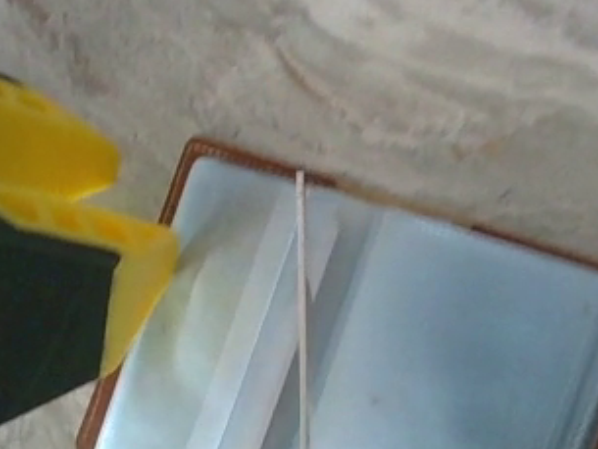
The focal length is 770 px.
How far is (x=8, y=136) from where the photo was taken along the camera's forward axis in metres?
0.221

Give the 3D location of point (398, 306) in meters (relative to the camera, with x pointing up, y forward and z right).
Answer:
(-0.018, 0.168, 0.022)

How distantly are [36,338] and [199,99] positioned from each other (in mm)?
97

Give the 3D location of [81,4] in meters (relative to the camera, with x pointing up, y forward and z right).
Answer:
(0.079, 0.287, -0.079)

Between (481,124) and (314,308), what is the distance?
2.26 inches

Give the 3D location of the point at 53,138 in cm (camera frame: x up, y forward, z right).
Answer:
(2.5, 22.9, -7.2)

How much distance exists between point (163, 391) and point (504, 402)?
0.095 m

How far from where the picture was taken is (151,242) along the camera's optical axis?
193 millimetres

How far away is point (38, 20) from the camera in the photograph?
0.304m

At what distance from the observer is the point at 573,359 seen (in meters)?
0.142

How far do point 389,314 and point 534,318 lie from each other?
0.033 m

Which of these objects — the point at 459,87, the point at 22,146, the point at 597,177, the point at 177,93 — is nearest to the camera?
the point at 597,177

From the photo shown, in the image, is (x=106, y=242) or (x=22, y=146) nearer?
(x=106, y=242)

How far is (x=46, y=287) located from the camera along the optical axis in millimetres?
167

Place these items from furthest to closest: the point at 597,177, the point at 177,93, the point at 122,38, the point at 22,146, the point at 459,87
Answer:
the point at 122,38, the point at 177,93, the point at 22,146, the point at 459,87, the point at 597,177

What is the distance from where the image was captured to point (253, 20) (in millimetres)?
230

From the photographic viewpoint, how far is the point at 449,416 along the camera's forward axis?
0.155 m

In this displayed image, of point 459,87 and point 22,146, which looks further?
point 22,146

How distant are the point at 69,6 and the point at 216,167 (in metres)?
0.120

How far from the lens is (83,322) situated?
0.582 feet

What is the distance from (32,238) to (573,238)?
0.372ft

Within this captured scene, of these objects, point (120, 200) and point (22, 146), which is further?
point (120, 200)

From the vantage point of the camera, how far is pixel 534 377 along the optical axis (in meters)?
0.146
